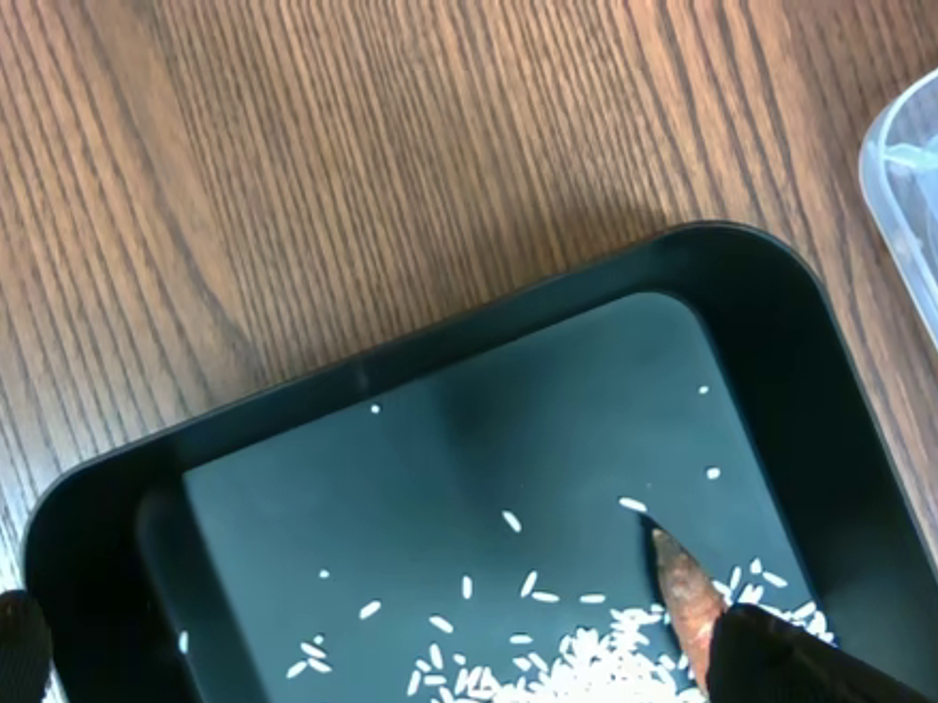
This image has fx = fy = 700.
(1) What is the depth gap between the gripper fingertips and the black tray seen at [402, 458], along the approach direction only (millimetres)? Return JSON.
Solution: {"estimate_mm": 91}
